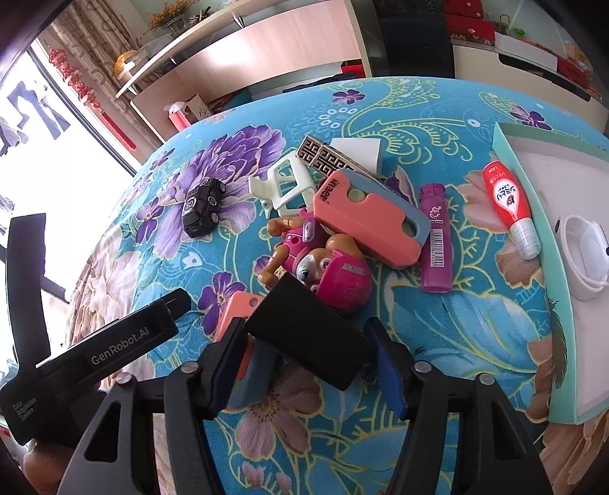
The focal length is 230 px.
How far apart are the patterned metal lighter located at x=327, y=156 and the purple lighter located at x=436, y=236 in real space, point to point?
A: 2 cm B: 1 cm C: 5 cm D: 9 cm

D

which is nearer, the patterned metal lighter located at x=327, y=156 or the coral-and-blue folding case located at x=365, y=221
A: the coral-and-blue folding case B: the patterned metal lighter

A

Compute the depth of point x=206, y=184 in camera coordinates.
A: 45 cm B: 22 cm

B

